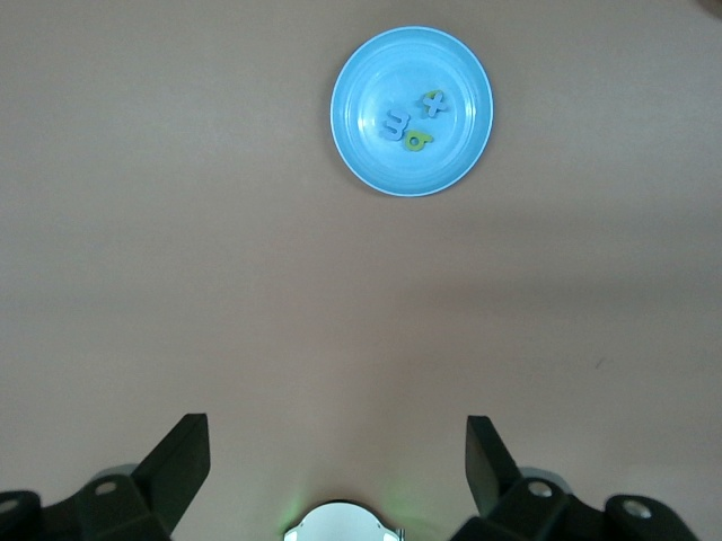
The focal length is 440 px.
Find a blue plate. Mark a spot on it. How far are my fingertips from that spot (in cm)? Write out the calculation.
Where the fingertips would meet: at (337, 440), depth ~ 16.4 cm
Blue plate: at (412, 106), depth ~ 55.3 cm
Ahead = object depth - fingertip depth = 55.3 - 16.4 = 38.9 cm
Right of the fingertips ~ 7.1 cm
Down from the fingertips ~ -27.7 cm
Total distance = sqrt(ahead**2 + right**2 + down**2) = sqrt(38.9**2 + 7.1**2 + (-27.7)**2) = 48.3 cm
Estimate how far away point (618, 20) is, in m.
0.526
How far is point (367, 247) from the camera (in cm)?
60.4
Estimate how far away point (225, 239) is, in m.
0.607
